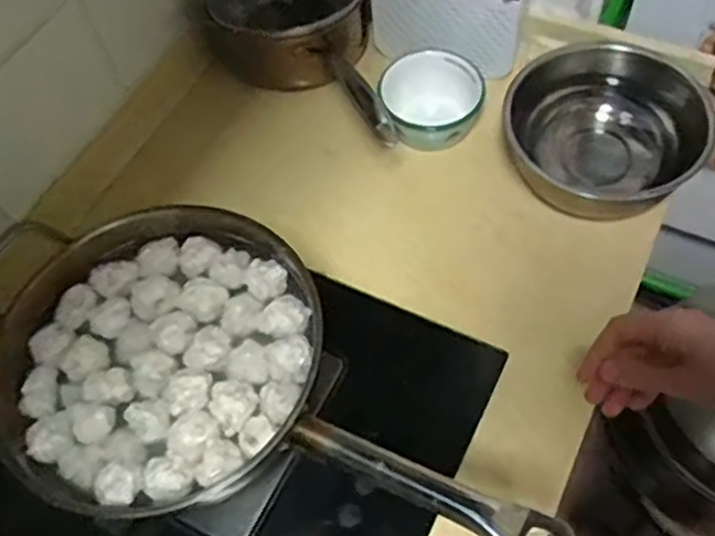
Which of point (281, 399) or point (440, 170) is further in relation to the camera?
point (440, 170)

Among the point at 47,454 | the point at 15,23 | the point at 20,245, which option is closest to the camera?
the point at 47,454

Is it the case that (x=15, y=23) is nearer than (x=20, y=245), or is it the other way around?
(x=20, y=245)

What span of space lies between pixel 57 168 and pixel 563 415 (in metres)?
0.578

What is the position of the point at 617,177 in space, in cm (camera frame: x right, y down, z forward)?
(30.0, -10.5, 82.6)

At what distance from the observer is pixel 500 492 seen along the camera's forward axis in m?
0.636

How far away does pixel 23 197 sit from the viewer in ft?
2.511

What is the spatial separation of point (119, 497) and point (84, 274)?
0.193 meters

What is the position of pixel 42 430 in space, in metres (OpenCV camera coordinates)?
(-0.236, 0.122, 0.561)

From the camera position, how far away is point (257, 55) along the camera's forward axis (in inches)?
33.54

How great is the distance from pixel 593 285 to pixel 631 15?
0.437m

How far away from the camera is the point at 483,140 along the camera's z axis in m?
0.851

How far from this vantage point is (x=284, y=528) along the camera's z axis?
0.626 m

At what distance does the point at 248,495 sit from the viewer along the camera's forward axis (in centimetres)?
63.7

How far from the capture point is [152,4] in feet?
2.634

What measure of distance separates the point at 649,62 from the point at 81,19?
0.591 metres

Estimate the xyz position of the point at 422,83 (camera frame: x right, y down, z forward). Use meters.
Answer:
(0.075, -0.215, 0.844)

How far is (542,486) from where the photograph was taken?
0.632m

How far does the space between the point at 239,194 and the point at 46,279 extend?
0.861ft

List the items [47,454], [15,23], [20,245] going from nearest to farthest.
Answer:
[47,454] → [20,245] → [15,23]

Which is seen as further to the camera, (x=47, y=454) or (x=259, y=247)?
(x=259, y=247)

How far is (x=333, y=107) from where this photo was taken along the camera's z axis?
2.782 ft

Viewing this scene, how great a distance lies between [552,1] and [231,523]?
2.204 feet
